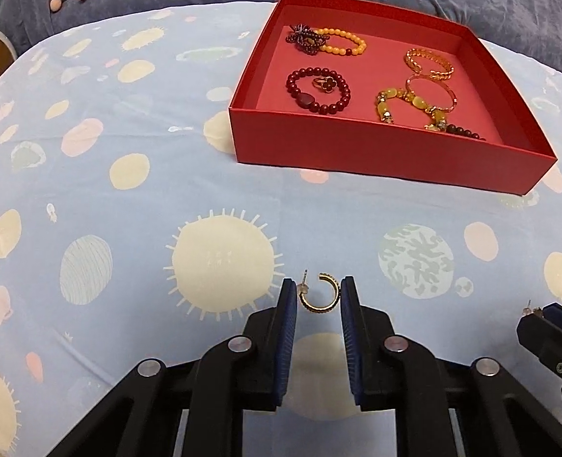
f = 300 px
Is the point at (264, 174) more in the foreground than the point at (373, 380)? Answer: no
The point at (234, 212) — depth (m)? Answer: 0.188
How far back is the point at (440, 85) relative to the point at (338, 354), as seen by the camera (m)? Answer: 0.116
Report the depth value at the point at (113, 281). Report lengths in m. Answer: 0.164
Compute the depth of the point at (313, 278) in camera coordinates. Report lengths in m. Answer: 0.167
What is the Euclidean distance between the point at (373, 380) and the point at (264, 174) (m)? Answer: 0.157
